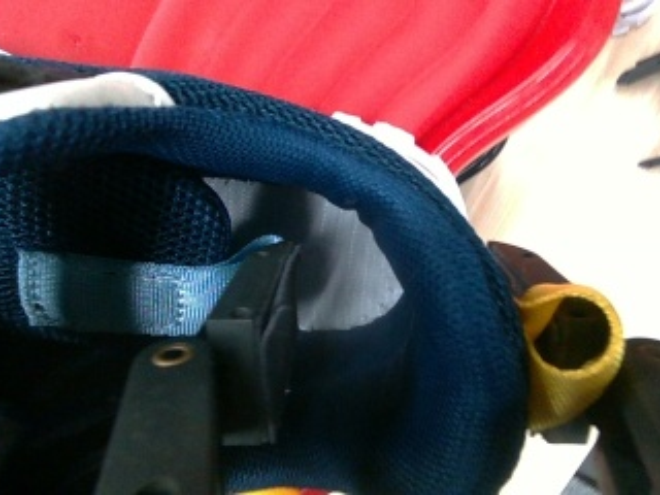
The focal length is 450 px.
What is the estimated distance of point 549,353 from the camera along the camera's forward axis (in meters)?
0.073

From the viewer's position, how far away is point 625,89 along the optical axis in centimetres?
42.1

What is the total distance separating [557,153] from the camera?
43.7 cm

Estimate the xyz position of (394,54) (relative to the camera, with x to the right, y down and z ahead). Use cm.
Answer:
(2.4, -7.1, 16.4)

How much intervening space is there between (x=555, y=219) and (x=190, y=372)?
17.84 inches

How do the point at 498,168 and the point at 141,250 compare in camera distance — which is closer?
the point at 141,250

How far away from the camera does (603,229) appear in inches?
17.05

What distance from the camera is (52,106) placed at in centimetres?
7.2

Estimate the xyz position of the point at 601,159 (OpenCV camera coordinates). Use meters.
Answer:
(0.268, -0.087, 0.429)

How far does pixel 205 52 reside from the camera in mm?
149

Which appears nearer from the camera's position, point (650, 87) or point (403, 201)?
point (403, 201)

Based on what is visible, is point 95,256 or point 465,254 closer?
point 465,254

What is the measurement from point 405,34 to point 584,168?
0.353 m

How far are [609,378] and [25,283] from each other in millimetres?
113

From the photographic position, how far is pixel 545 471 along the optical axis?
46.0cm

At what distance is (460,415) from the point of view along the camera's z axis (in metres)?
0.070

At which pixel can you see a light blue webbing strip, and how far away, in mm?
(130, 295), 104 mm

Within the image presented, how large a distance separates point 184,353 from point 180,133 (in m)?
0.037
